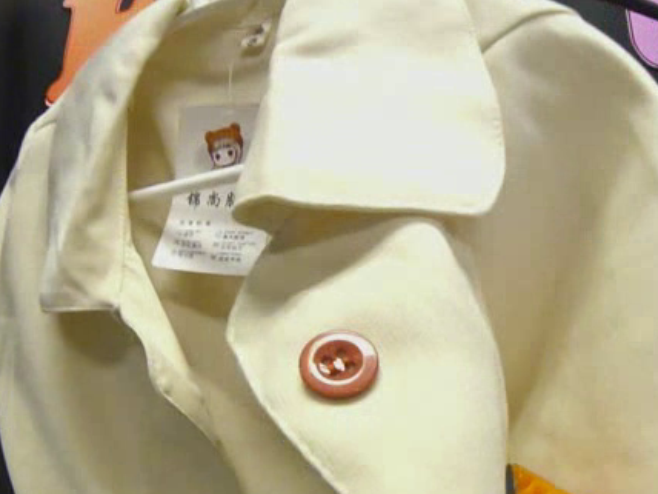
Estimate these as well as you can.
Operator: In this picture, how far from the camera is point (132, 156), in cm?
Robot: Roughly 23.9 centimeters.
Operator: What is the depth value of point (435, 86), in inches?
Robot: Roughly 5.9 inches.
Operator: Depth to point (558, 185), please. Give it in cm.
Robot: Roughly 15.8 centimeters.
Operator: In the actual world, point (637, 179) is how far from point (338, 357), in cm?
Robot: Roughly 11.3 centimeters.
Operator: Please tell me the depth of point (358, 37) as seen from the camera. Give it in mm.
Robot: Roughly 154 millimeters.
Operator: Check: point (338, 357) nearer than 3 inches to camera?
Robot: No.
